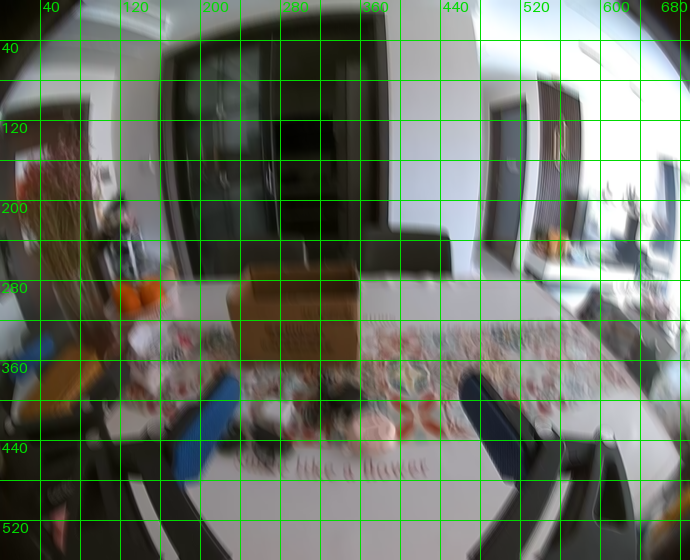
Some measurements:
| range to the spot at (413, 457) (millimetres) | 325 |
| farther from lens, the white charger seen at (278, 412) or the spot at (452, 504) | white charger seen at (278, 412) |
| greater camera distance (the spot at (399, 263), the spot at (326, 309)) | spot at (399, 263) |
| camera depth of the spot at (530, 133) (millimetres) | 1975 |
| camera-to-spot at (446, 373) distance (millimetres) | 475 |
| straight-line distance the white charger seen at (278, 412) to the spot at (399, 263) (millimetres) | 779 |
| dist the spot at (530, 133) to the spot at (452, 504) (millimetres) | 3251 |
